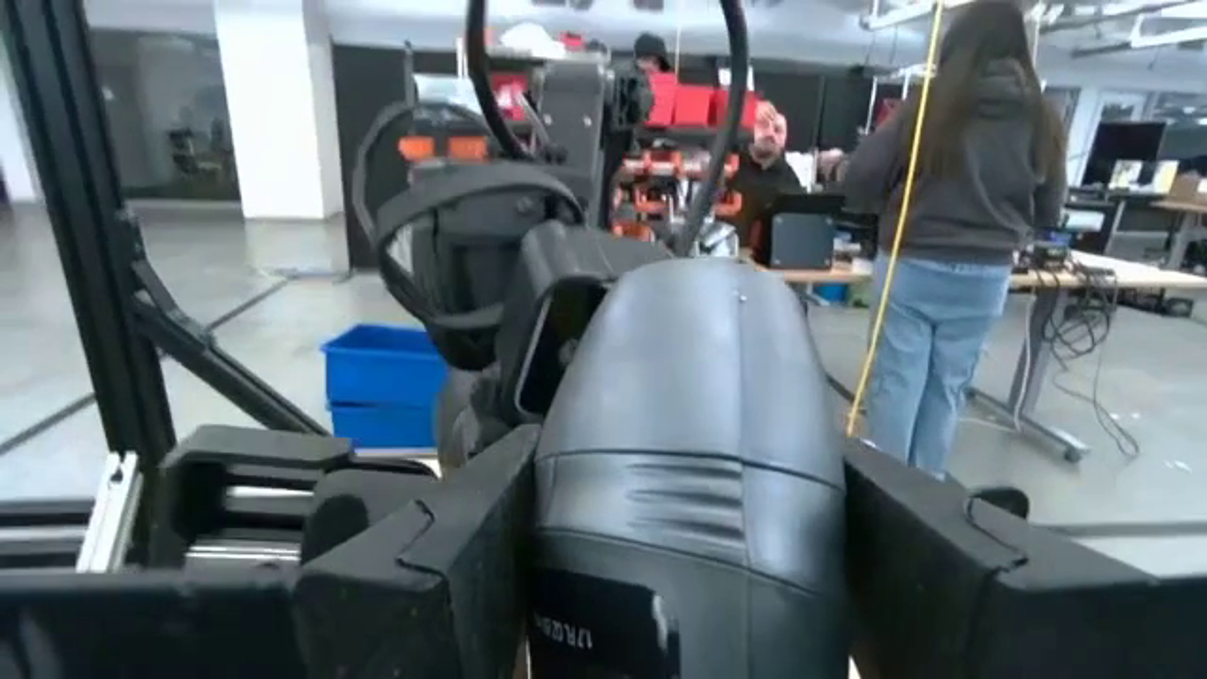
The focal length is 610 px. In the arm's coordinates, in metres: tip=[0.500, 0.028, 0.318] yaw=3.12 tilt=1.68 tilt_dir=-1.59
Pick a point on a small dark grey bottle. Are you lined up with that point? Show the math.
Small dark grey bottle: pixel (689, 434)
Going straight down, the gripper lands at: (664, 447)
Gap right in the picture ≈ 0.001 m
Gap up in the picture ≈ -0.025 m (measured parallel to the ground, though from here the point appears above the landing spot)
Picture right, in the arm's axes = (cos(yaw), sin(yaw)) = (cos(3.12), sin(3.12)) = (-1.000, 0.022)
Picture up, in the arm's axes = (-sin(yaw), cos(yaw)) = (-0.022, -1.000)
Move = gap right × picture right + gap up × picture up = 0.001 × (-1.000, 0.022) + (-0.025) × (-0.022, -1.000) = (0.000, 0.025) m
Goal = tip + move = (0.500, 0.028) + (0.000, 0.025) = (0.500, 0.053) m
Length of the move = √(0.000² + 0.025²) = 0.025 m
Lined up (within 0.02 m)? 0.025 ≥ 0.02, so no
